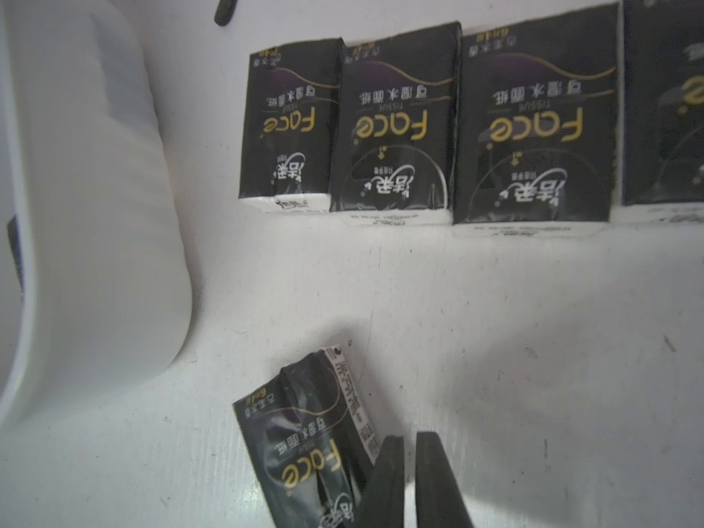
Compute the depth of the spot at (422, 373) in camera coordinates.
I'd estimate 11.6 cm.
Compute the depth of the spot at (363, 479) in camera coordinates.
I'd estimate 10.2 cm.
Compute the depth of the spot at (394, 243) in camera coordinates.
I'd estimate 12.5 cm.
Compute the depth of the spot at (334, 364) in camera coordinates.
I'd estimate 11.8 cm.
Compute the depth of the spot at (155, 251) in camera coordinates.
I'd estimate 14.7 cm.
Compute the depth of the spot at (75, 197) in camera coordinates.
I'd estimate 12.2 cm.
